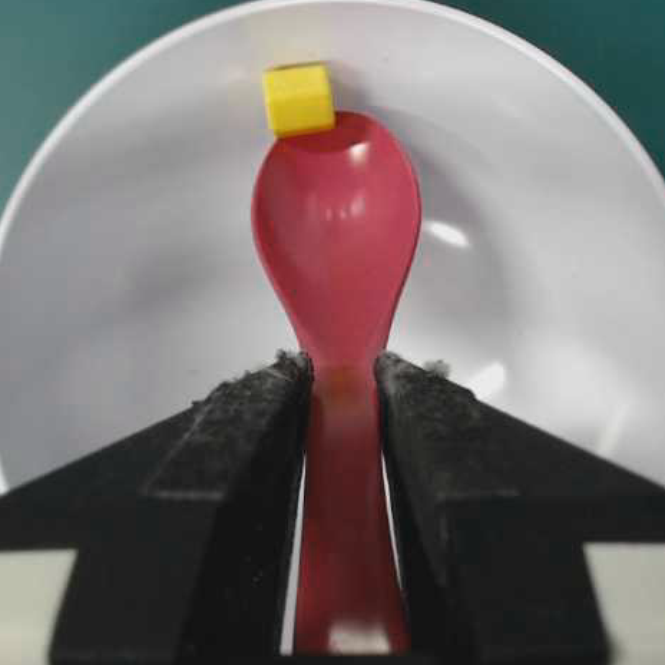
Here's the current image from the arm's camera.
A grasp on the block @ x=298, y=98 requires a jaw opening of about 1.6 cm.
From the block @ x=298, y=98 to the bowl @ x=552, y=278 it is 7.5 cm.
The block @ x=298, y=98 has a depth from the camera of 21.0 cm.
